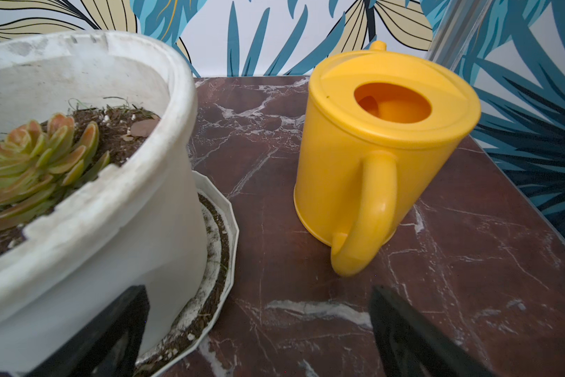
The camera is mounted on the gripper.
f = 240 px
<question>Left or right: which way must the jaws travel to line up with the orange-tipped succulent?</question>
<answer>Left for the orange-tipped succulent.</answer>
<question>Left or right: which way must the jaws travel to line up with the yellow watering can?</question>
<answer>Right for the yellow watering can.</answer>
<question>Left or right: which way must the jaws travel to line up with the large white pot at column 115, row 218?</question>
<answer>Left for the large white pot.</answer>
<question>Say whether I should move up or down, in my camera's view, to point at the orange-tipped succulent.</question>
<answer>Up from the camera's view.</answer>
<question>The yellow watering can: how far in front of the fingers, along the direction the hand points?</question>
<answer>Something like 0.050m.</answer>
